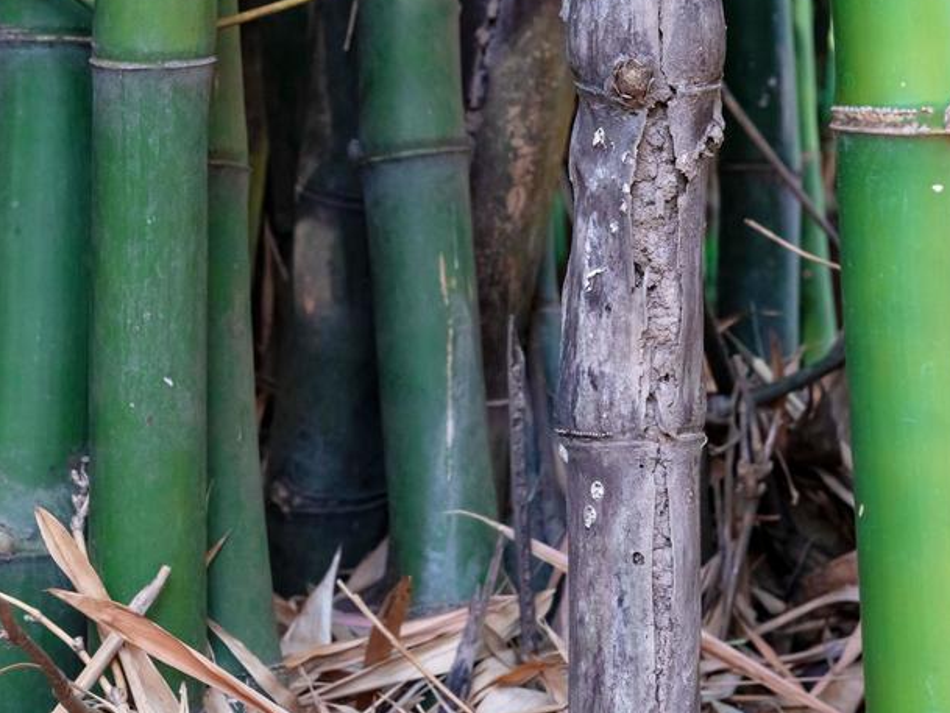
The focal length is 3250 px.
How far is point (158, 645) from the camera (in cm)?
199.8
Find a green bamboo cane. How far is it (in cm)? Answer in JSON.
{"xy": [230, 358], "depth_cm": 213.9}
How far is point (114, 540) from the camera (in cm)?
202.2
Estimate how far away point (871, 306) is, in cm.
169.9
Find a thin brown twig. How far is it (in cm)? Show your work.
Location: (777, 164)
Edge pixels: (719, 89), (844, 247)
Size in the image = sqrt((844 - 719)^2 + (247 - 89)^2) = 201 px
True size ≈ 13.7 cm
Distance = focal length * true size / size in the image = 3250 * 13.7 / 201 = 221.5 cm
